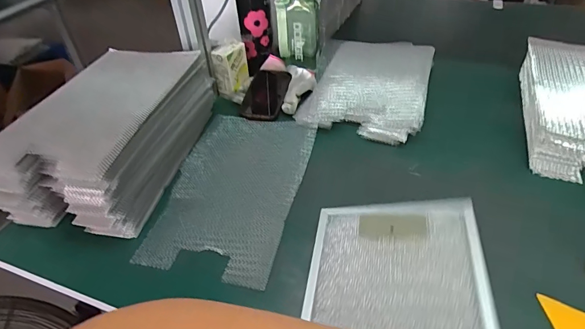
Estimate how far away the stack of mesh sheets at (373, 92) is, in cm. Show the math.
Opposite edges: (293, 116), (424, 116)
Real span: about 26.8 cm
Span in the image = 424 - 293 = 131 px
Focal length: about 390 px
Distance = focal length * real span / span in the image = 390 * 26.8 / 131 = 79.8 cm
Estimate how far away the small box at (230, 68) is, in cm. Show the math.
Opposite edges: (226, 43), (235, 93)
Real span: about 10.7 cm
Span in the image = sqrt((235 - 226)^2 + (93 - 43)^2) = 51 px
Distance = focal length * real span / span in the image = 390 * 10.7 / 51 = 81.8 cm
